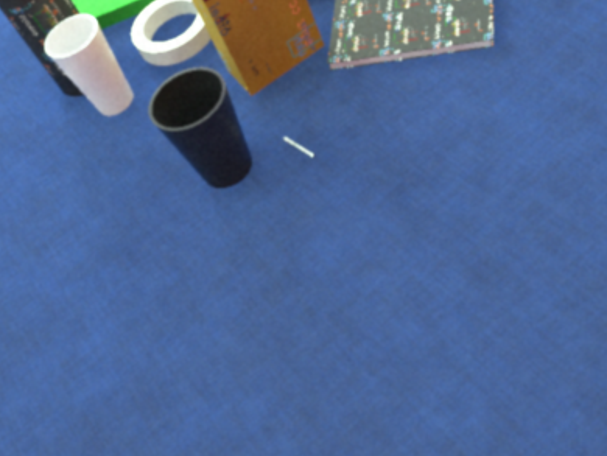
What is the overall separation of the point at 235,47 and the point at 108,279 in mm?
281

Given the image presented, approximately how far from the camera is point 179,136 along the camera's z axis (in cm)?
82.0

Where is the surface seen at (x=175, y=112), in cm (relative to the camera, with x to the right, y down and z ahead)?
(-13.3, -11.9, 87.7)

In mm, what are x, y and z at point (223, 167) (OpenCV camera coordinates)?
(-83, -63, 873)

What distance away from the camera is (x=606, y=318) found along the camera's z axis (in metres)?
0.706

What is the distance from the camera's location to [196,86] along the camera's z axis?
2.854 feet

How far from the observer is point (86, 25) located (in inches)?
38.39

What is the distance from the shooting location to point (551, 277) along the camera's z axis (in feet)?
2.426

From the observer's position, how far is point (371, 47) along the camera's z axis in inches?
37.06

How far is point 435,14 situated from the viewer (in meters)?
0.940

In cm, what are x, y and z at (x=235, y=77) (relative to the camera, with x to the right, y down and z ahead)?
(-7.9, -17.5, 98.4)

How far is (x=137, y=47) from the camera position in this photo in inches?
41.30

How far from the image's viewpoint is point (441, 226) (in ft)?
2.624
